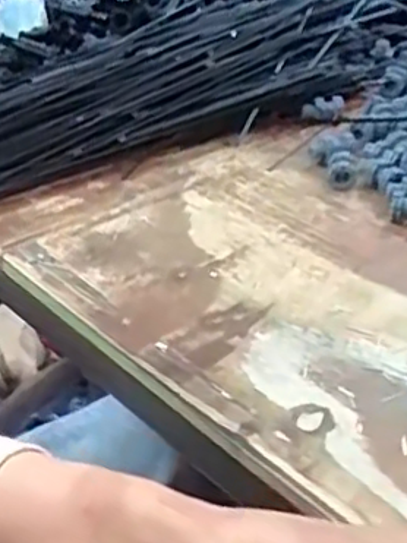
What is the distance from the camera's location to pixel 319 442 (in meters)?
0.440

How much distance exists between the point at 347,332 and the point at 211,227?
0.157 metres

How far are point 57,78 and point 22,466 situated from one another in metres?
0.576

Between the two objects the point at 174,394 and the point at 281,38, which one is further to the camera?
the point at 281,38

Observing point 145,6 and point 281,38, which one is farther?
point 145,6

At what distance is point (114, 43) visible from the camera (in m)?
0.875

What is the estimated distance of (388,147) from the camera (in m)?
0.699

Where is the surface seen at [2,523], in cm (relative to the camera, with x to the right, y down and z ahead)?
(-7.5, 9.4, 29.7)

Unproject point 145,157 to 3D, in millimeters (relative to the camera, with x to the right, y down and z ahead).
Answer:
(-52, -101, 733)

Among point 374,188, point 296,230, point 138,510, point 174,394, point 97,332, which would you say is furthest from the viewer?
point 374,188

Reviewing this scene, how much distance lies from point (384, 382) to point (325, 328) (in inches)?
2.27

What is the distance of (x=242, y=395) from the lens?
0.471 metres

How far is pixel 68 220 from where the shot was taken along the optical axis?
2.122 ft

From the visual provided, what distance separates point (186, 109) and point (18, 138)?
0.489 feet

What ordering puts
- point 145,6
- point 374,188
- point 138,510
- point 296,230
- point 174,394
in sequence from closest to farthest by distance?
point 138,510
point 174,394
point 296,230
point 374,188
point 145,6

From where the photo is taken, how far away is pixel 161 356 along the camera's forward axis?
502mm

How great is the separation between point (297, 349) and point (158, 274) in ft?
0.402

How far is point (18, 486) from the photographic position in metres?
0.301

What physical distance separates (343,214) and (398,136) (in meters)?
0.108

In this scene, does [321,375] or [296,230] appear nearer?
[321,375]

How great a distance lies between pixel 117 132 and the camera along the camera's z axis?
0.707 m

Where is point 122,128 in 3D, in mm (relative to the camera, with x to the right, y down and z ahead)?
(-70, -123, 710)

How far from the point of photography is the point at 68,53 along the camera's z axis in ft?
2.897
